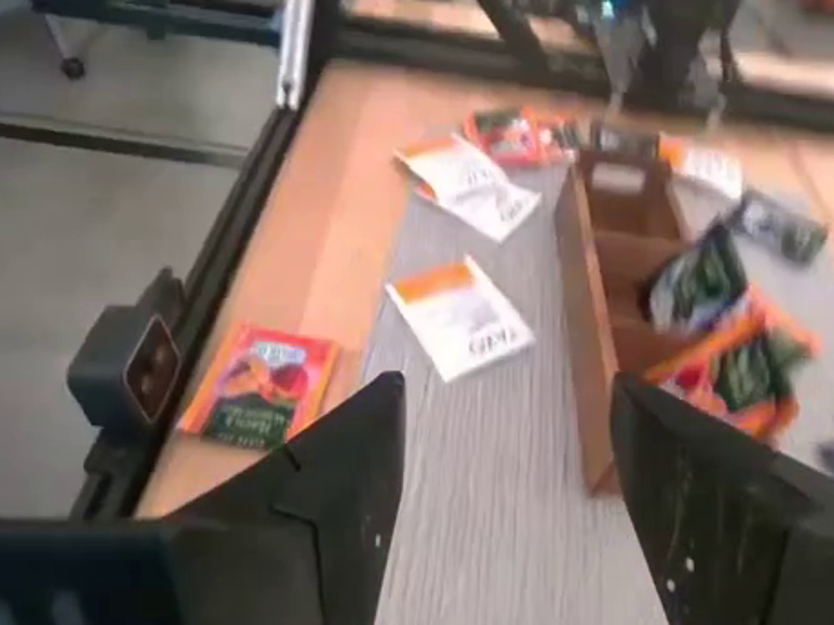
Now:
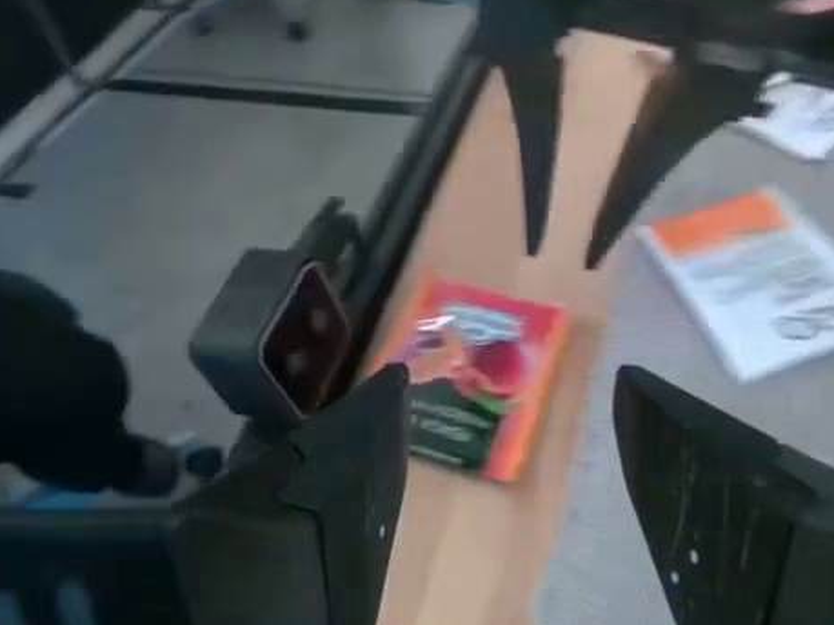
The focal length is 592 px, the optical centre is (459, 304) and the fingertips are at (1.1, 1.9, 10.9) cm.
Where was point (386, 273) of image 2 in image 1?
[203, 321]
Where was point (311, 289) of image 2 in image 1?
[155, 333]
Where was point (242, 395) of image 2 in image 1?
[106, 410]
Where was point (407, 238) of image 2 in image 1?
[220, 297]
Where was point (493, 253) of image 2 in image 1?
[284, 306]
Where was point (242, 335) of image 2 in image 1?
[109, 366]
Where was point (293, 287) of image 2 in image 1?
[145, 332]
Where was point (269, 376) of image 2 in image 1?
[131, 395]
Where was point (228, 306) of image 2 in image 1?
[94, 346]
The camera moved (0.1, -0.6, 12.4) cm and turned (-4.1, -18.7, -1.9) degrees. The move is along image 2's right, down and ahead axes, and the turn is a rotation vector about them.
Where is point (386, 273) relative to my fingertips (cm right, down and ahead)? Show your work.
In image 1: (203, 321)
Lens distortion: small
Without the rotation = (203, 321) rotated by (4.1, 18.7, 1.9) degrees = (411, 274)
Disparity in x = 411 - 386 = 25 px
Pixels from centre = 411 - 459 = -48 px
Depth = (focal length * move right - pixels from centre * move ahead) / disparity = (592 * 0.1 - (-48) * 12.4) / 25 = (59.2 - (-595.2)) / 25 = 654.4 / 25 = 26.2 cm
Right of the camera = (x - centre x) * depth / focal length = (386 - 459) * 26.2 / 592 = -3.2 cm
Down from the camera = (y - centre y) * depth / focal length = (273 - 304) * 26.2 / 592 = -1.4 cm
From the fingertips = (right, down, depth) - fingertips = (-3.2, -1.4, 26.2) - (1.1, 1.9, 10.9) = (-4.3, -3.3, 15.3) cm
Between the fingers? no
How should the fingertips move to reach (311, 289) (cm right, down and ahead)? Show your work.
In image 1: (155, 333)
Lens distortion: small
Without the rotation = (155, 333) rotated by (4.1, 18.7, 1.9) degrees = (371, 283)
Disparity in x = 371 - 311 = 60 px
Pixels from centre = 371 - 459 = -88 px
Depth = (focal length * move right - pixels from centre * move ahead) / disparity = (592 * 0.1 - (-88) * 12.4) / 60 = (59.2 - (-1091.2)) / 60 = 1150.4 / 60 = 19.2 cm
Right of the camera = (x - centre x) * depth / focal length = (311 - 459) * 19.2 / 592 = -4.8 cm
Down from the camera = (y - centre y) * depth / focal length = (289 - 304) * 19.2 / 592 = -0.5 cm
From the fingertips = (right, down, depth) - fingertips = (-4.8, -0.5, 19.2) - (1.1, 1.9, 10.9) = (-5.9, -2.4, 8.3) cm
Between the fingers? no
